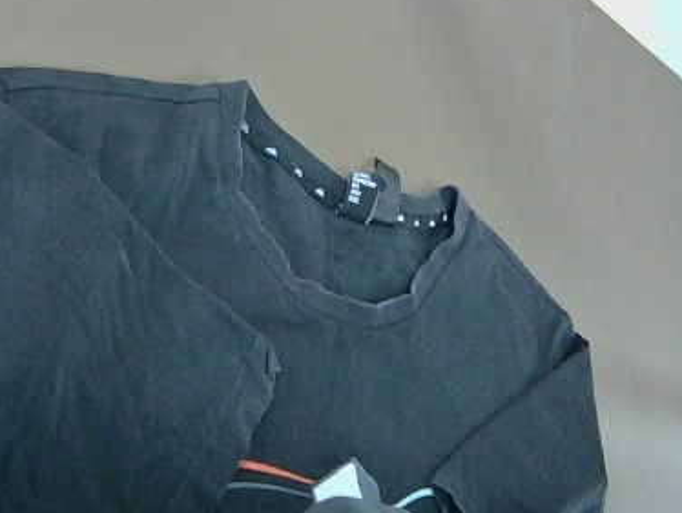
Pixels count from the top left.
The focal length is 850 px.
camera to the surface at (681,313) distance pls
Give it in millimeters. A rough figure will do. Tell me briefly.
The distance from the camera to the surface at (681,313) is 832 millimetres.
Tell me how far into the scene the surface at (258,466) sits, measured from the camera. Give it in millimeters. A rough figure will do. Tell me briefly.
Along the camera's viewing axis, the surface at (258,466) is 429 millimetres out.
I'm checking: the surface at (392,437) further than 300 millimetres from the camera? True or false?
true
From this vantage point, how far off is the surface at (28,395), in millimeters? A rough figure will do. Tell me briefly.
The distance from the camera to the surface at (28,395) is 359 millimetres.
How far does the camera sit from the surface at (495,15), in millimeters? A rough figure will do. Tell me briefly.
Looking through the camera, the surface at (495,15) is about 738 millimetres away.
